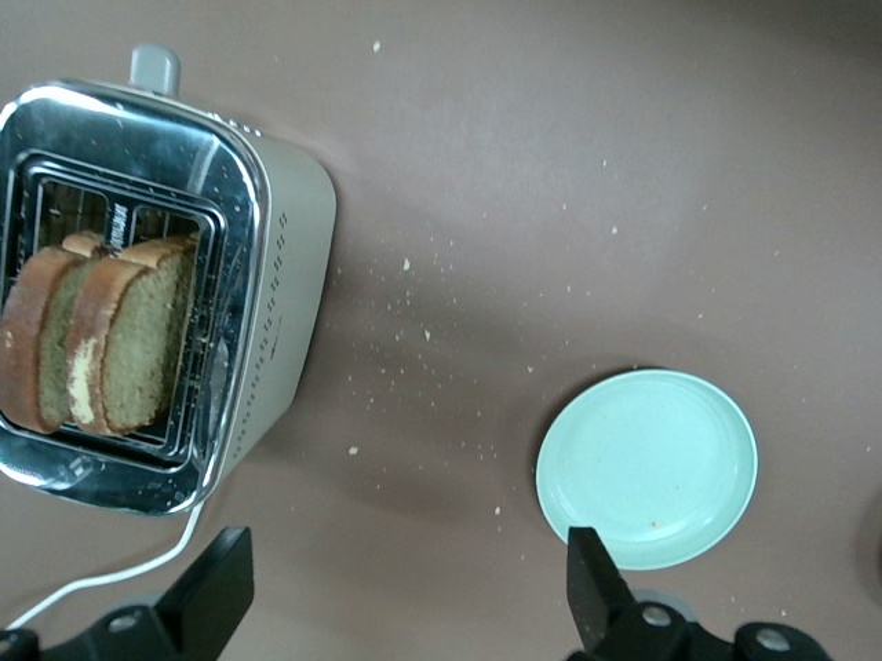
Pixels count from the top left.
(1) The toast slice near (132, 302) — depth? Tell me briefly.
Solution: Approximately 266 millimetres.
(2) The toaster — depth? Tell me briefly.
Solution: Approximately 278 millimetres.
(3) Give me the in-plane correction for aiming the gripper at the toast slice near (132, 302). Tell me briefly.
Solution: Shift 147 millimetres left and 70 millimetres up.
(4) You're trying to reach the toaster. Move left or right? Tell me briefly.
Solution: Left for the toaster.
